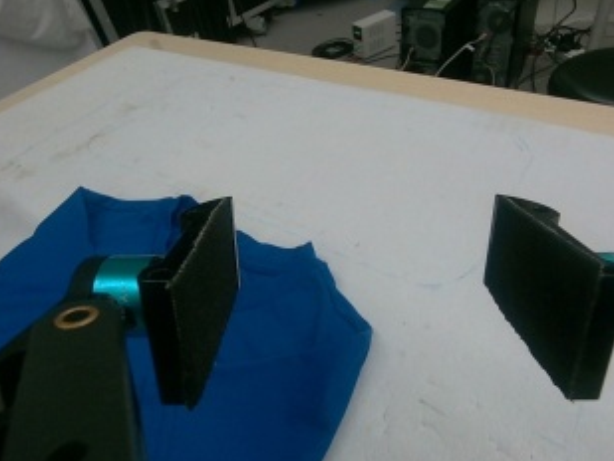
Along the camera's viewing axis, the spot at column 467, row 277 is 25.8 centimetres out.
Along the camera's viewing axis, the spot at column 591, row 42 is 144.7 centimetres out.
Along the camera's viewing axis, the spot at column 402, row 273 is 26.9 centimetres out.
